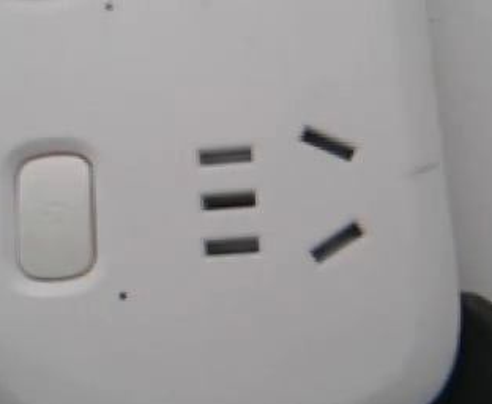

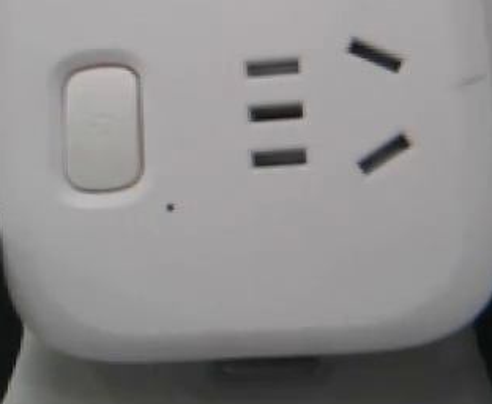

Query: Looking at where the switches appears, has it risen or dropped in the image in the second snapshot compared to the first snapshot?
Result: risen
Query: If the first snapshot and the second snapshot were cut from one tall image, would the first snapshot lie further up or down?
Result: up
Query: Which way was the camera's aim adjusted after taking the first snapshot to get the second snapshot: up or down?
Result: down
